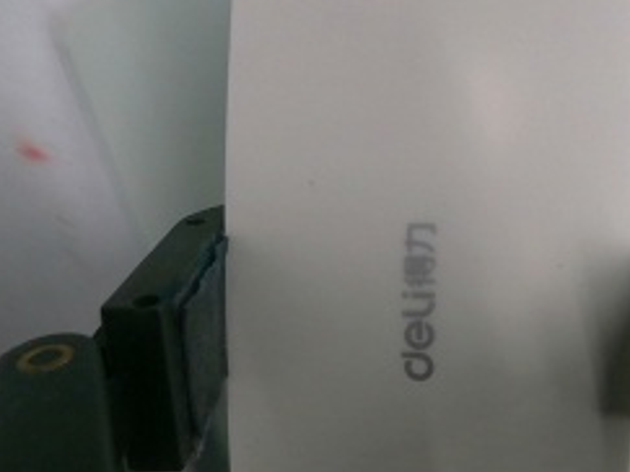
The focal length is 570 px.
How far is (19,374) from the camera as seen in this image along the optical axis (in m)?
0.065

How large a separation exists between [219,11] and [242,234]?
53 mm

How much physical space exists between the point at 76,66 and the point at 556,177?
0.103m

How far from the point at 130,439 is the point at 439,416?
0.143 ft

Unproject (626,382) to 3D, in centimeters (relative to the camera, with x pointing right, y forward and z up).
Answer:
(4.7, 8.0, -2.2)

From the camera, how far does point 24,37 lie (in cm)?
12.2

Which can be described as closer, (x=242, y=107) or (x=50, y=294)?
(x=242, y=107)

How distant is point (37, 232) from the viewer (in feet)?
0.365

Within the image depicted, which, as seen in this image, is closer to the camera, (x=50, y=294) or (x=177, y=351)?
(x=177, y=351)

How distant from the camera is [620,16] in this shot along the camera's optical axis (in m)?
0.078

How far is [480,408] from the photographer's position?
84 mm

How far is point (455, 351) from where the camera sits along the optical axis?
0.083 metres

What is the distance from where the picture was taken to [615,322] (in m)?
0.080

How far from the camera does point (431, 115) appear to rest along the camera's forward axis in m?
0.082

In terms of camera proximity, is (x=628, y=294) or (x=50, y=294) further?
(x=50, y=294)

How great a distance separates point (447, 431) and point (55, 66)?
108 mm

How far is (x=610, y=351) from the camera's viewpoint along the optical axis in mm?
80

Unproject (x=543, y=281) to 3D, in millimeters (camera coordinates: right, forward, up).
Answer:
(34, 80, -7)

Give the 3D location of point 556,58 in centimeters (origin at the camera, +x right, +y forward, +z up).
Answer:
(3.6, 7.9, 2.6)

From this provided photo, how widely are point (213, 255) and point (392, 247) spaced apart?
0.026 m

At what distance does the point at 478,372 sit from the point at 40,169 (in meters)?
0.091
